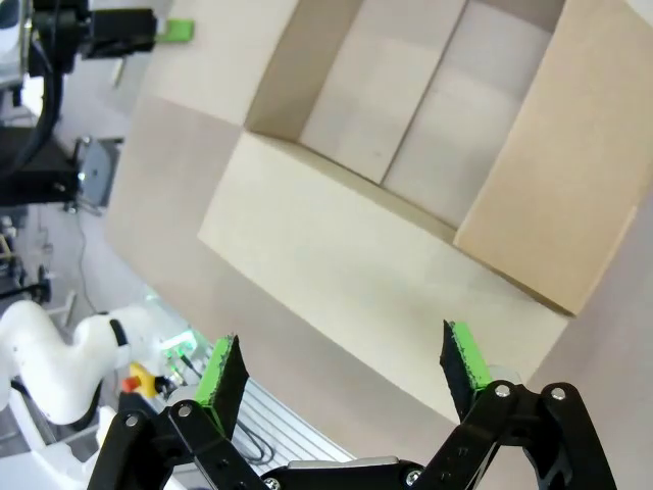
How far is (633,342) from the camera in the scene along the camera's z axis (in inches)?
11.30

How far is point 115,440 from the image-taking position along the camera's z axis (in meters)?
0.08

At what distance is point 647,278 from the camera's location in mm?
276

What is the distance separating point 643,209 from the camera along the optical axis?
10.74 inches

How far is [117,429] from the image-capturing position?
0.278 feet

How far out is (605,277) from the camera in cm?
30.4

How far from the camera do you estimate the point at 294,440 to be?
769 mm

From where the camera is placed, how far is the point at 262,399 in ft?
2.61

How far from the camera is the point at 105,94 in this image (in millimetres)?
967
